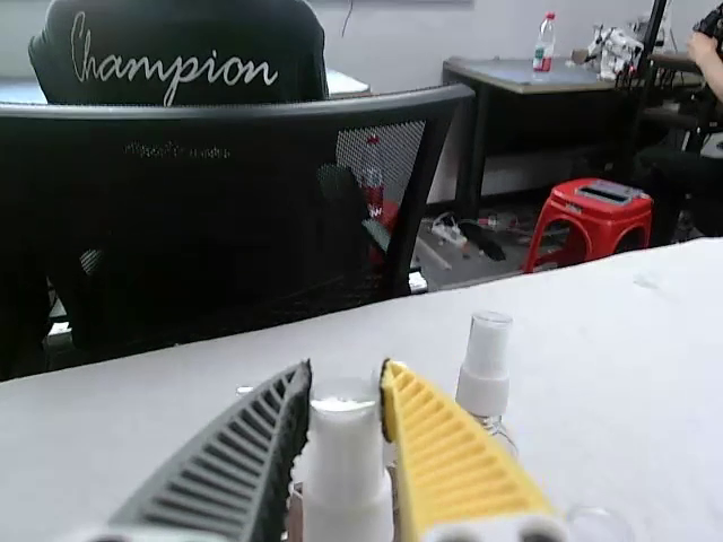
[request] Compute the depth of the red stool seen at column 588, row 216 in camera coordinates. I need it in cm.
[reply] 130.4 cm
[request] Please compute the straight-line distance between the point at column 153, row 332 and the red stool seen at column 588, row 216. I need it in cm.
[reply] 111.2 cm
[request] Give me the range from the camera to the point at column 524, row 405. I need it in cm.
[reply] 38.1 cm
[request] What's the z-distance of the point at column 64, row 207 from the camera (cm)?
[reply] 46.2 cm
